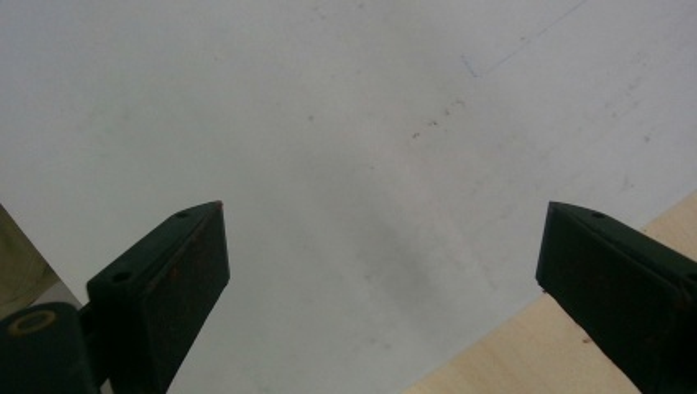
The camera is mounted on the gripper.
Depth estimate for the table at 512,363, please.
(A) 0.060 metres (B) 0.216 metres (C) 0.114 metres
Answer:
(B)
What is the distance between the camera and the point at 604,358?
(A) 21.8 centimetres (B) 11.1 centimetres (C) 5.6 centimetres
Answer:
(A)
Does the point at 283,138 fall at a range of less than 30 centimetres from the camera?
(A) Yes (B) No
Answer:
(A)
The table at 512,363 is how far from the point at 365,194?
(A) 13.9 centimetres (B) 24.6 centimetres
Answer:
(A)
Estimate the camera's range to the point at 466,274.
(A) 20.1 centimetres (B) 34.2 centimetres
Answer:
(A)
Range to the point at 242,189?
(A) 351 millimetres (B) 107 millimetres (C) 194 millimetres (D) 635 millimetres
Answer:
(C)
